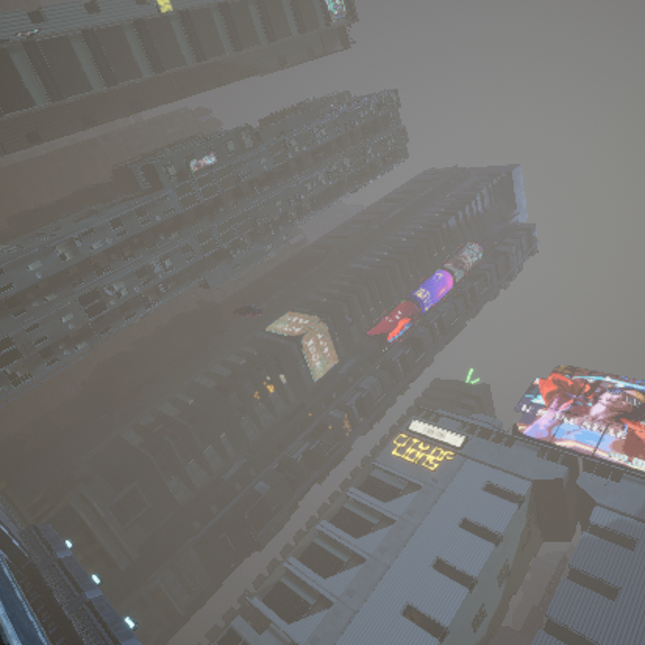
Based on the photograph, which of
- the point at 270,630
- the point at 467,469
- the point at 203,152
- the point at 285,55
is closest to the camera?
the point at 270,630

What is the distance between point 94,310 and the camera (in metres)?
54.4

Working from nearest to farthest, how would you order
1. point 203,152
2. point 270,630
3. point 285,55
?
1. point 270,630
2. point 203,152
3. point 285,55

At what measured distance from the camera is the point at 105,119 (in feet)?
187

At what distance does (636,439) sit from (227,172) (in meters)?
61.5

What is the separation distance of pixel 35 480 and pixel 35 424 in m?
10.6

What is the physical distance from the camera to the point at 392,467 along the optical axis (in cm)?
7106

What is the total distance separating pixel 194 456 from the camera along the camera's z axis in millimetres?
66634

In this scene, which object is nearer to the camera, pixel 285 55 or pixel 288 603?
pixel 288 603

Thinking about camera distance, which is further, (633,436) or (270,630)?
(633,436)

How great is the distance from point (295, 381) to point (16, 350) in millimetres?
37429

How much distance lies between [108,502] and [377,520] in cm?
3231

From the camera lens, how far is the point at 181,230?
61154mm

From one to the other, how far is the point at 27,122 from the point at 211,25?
24.7 metres

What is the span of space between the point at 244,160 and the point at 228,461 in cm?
4044

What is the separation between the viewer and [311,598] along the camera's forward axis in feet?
194

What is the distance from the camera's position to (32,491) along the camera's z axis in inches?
2473

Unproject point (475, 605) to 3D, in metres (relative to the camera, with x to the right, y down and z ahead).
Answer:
(16.82, 30.60, 54.88)

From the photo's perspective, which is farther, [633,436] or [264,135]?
[264,135]

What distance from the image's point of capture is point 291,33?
69.1 meters

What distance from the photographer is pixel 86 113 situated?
55745 millimetres

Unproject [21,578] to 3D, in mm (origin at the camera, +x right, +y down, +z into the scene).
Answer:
(-22440, 19068, 39825)

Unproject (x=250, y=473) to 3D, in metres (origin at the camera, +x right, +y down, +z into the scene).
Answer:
(-9.57, 20.49, 70.01)
